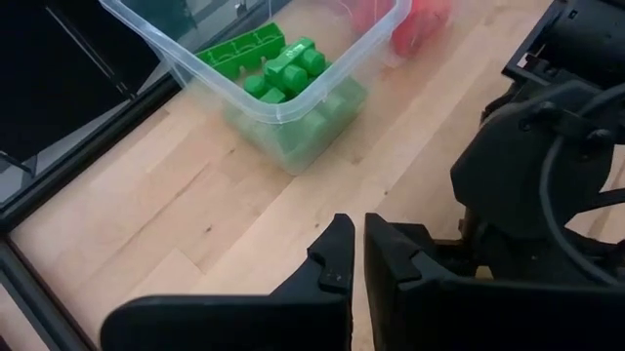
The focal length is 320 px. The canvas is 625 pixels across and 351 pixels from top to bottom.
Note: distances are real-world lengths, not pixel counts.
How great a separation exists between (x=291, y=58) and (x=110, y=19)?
1.349 m

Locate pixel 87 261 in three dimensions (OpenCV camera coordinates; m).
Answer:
(-0.243, 0.088, 0.335)

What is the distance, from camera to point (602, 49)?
17.7 centimetres

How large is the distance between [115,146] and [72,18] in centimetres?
116.6

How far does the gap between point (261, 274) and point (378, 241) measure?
0.850 feet

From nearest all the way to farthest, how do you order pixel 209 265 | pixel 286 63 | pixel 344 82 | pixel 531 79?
pixel 531 79, pixel 344 82, pixel 209 265, pixel 286 63

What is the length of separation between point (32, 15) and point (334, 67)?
1.365 metres

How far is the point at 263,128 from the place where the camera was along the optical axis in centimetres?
29.4

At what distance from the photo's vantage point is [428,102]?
402 millimetres

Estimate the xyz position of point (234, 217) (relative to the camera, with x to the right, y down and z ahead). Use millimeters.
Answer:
(-88, 42, 348)

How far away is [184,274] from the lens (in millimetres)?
324

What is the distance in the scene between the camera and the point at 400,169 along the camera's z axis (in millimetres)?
364

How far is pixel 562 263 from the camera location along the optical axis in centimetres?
18.0

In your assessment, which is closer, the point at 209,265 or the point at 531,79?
the point at 531,79

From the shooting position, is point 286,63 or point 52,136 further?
point 52,136

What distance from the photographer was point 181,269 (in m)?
0.327

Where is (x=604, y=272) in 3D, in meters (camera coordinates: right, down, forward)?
(0.161, 0.052, 0.175)

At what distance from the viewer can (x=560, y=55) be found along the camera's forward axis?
0.189 m

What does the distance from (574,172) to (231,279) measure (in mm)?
288

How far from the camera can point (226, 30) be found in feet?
1.422

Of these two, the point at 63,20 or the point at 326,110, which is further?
the point at 63,20

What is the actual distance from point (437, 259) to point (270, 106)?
175mm

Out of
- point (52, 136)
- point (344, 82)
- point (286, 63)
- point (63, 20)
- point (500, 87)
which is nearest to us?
point (344, 82)
